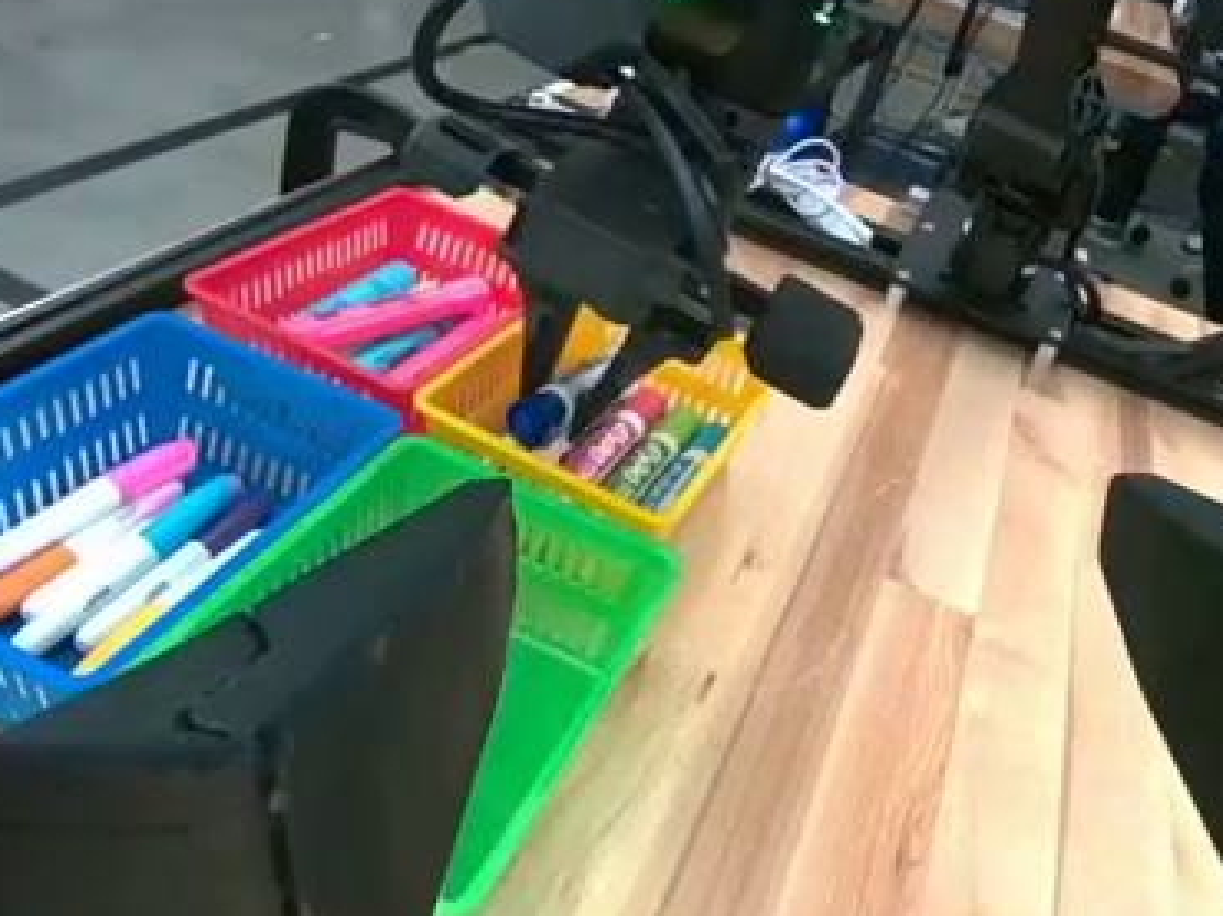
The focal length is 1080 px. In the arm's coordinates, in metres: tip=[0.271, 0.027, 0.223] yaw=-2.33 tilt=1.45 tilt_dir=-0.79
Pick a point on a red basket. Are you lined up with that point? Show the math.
Red basket: at (249, 289)
Where the gripper would land if it went straight down: below the image
Error right in the image ≈ -0.189 m
Error up in the image ≈ 0.347 m
Image right, in the arm's axes = (cos(yaw), sin(yaw)) = (cos(-2.33), sin(-2.33)) = (-0.688, -0.725)
Image up, in the arm's axes = (-sin(yaw), cos(yaw)) = (0.725, -0.688)
Move = error right × image right + error up × image up = -0.189 × (-0.688, -0.725) + 0.347 × (0.725, -0.688) = (0.382, -0.102) m
Target = tip + move = (0.271, 0.027) + (0.382, -0.102) = (0.653, -0.075) m
Length of the move = √(0.382² + (-0.102)²) = 0.395 m
Lined up (within 0.02 m)? 0.395 ≥ 0.02, so no
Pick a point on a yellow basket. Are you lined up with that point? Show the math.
Yellow basket: at (464, 401)
Where the gripper would land if it went straight down: below the image
Error right in the image ≈ -0.081 m
Error up in the image ≈ 0.302 m
Image right, in the arm's axes = (cos(yaw), sin(yaw)) = (cos(-2.33), sin(-2.33)) = (-0.688, -0.725)
Image up, in the arm's axes = (-sin(yaw), cos(yaw)) = (0.725, -0.688)
Move = error right × image right + error up × image up = -0.081 × (-0.688, -0.725) + 0.302 × (0.725, -0.688) = (0.275, -0.149) m
Target = tip + move = (0.271, 0.027) + (0.275, -0.149) = (0.546, -0.122) m
Length of the move = √(0.275² + (-0.149)²) = 0.313 m
Lined up (within 0.02 m)? 0.313 ≥ 0.02, so no
